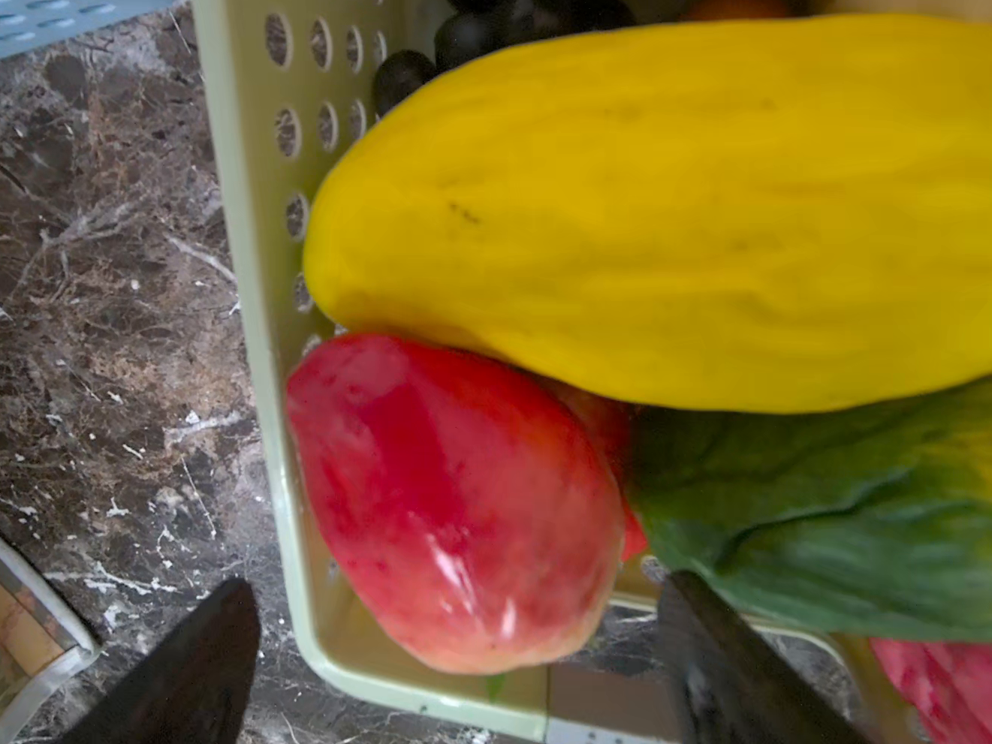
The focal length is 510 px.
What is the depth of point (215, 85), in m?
0.081
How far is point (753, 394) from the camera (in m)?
0.074
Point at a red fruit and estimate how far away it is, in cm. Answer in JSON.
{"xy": [449, 492], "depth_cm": 8.0}
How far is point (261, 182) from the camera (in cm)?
9.0
